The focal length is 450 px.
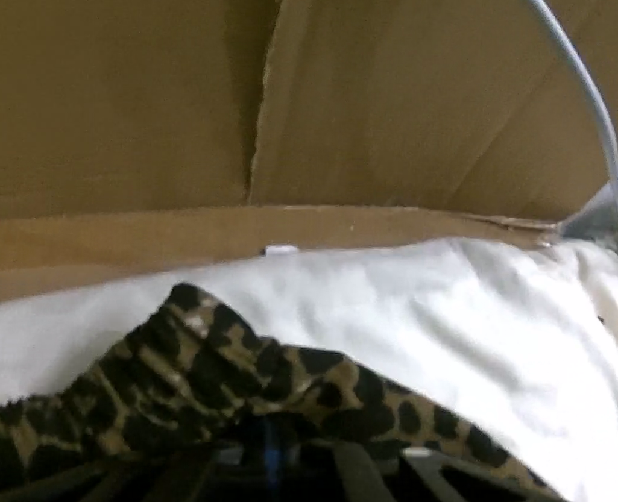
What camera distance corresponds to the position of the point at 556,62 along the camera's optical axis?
18.4 centimetres

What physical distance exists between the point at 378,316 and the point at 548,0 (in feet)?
0.53

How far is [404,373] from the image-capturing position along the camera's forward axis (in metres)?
0.18

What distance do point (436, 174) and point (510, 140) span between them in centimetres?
4.9

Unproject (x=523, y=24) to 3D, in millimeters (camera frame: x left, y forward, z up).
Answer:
(-97, 167, 103)

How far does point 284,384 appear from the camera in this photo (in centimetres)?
13.5

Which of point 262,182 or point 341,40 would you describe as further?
point 262,182

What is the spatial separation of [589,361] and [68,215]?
11.45 inches

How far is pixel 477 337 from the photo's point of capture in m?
0.20

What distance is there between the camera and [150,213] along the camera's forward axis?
8.99 inches

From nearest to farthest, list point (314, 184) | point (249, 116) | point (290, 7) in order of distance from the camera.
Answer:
point (290, 7) < point (249, 116) < point (314, 184)

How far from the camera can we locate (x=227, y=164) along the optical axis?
225 mm

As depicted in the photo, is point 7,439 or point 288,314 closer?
point 7,439

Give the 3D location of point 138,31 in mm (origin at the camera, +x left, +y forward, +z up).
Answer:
(64, 156, 89)

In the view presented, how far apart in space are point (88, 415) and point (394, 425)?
98 mm

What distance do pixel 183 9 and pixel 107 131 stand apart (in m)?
0.07

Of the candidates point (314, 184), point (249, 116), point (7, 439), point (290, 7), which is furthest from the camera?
point (314, 184)

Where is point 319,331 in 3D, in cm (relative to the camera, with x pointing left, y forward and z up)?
(-0.5, 18.3, -3.3)

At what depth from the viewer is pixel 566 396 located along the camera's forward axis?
0.19 metres

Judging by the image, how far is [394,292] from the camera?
200 millimetres

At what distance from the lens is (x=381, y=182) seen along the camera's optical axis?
0.832ft

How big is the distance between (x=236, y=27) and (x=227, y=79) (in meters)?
0.03

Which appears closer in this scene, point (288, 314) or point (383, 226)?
point (288, 314)
